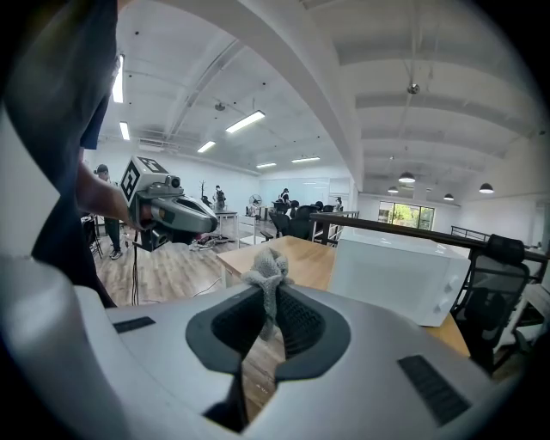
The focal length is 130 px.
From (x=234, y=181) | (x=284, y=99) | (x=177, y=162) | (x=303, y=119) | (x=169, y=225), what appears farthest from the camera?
(x=234, y=181)

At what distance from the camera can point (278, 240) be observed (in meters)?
1.210

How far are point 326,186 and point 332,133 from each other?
4024 millimetres

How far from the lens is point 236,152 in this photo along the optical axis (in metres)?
6.063

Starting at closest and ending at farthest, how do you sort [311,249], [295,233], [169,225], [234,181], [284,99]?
1. [169,225]
2. [311,249]
3. [295,233]
4. [284,99]
5. [234,181]

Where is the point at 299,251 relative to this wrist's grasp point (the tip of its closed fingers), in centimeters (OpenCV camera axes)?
(19.2, 18.7, 84.4)

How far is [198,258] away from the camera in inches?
85.61

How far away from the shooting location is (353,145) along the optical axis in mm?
2299

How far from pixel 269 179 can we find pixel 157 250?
528.9 centimetres

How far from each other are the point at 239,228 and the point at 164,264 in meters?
1.464

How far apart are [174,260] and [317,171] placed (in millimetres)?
5852

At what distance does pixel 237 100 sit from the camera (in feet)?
8.474

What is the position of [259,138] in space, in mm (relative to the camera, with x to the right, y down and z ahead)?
(-642, -3312, 4826)

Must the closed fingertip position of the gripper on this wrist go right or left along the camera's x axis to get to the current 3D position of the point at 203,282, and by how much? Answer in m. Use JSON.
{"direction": "left", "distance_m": 0.959}

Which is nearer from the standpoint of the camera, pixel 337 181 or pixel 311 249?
pixel 311 249

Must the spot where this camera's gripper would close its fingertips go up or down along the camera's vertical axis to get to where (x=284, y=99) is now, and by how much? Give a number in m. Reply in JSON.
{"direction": "up", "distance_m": 3.045}

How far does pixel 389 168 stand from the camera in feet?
15.315

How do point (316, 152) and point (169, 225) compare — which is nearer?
point (169, 225)

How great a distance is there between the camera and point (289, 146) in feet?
17.825

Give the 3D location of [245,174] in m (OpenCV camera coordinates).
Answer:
(-1.521, -2.308, 6.451)

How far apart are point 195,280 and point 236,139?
541.8 centimetres

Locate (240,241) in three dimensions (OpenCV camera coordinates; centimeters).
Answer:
(-58.0, 36.3, 212.9)

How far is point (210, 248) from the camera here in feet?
8.693

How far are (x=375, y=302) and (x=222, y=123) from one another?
17.410 ft

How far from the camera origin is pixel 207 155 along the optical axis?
5056 mm

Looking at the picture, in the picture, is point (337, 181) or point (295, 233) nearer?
point (295, 233)

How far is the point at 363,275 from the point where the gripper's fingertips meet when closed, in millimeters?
371
